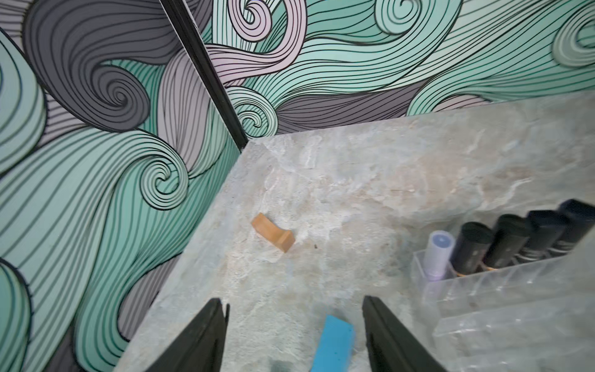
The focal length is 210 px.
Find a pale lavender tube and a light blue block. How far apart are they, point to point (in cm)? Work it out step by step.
Pale lavender tube: at (441, 242), depth ≈ 16.7 cm
Light blue block: at (335, 345), depth ≈ 20.1 cm
Difference in the image plane ≈ 12.7 cm
Depth difference = 20.1 - 16.7 = 3.4 cm
Total distance = √(difference in the image plane² + depth difference²) = √(12.7² + 3.4²) = 13.1 cm
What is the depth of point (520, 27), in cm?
36.1
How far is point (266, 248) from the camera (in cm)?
33.3
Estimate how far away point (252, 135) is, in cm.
61.6
